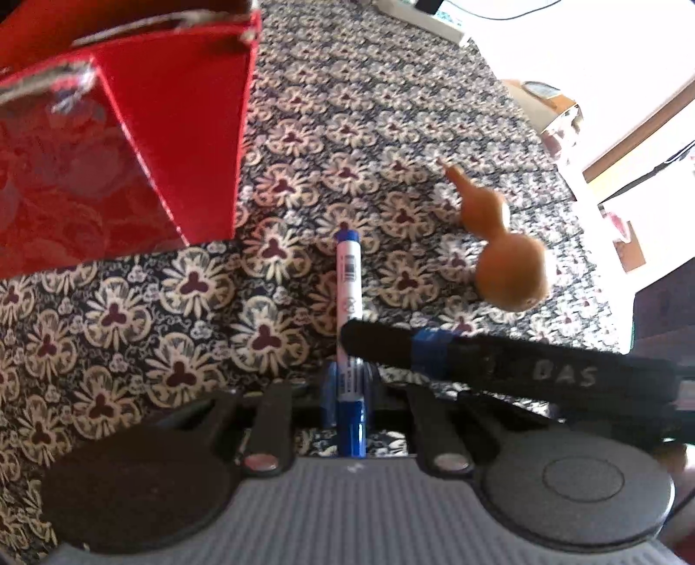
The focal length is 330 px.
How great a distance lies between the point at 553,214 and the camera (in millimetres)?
326

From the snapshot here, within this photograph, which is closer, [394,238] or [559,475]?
[559,475]

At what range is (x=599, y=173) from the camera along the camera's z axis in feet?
3.595

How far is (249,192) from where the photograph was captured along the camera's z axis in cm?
20.0

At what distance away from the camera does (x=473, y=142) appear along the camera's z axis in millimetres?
316

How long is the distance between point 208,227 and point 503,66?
0.861m

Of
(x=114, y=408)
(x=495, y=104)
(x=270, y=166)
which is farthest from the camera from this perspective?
(x=495, y=104)

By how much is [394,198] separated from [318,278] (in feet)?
0.305

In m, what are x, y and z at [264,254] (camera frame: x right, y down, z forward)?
(-0.056, -0.020, 0.186)

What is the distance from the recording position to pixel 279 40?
28.0 cm

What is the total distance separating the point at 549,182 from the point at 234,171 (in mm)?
388

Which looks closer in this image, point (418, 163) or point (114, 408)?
point (114, 408)

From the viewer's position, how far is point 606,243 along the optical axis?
608 mm

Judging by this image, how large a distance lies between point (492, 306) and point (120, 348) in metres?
0.236

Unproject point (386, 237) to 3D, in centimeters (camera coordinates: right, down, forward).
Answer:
(1.9, -3.6, 22.5)

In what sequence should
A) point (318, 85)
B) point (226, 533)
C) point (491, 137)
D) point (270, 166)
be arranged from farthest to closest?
point (491, 137) → point (318, 85) → point (270, 166) → point (226, 533)

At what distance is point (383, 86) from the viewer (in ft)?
0.983

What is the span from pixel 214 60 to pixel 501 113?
43.1cm

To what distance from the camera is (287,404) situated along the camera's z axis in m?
0.086

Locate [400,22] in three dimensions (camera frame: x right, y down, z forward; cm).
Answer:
(7.1, -45.2, 40.9)

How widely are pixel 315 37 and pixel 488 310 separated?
0.364m

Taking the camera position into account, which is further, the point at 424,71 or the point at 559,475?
the point at 424,71

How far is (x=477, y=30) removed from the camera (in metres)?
0.538
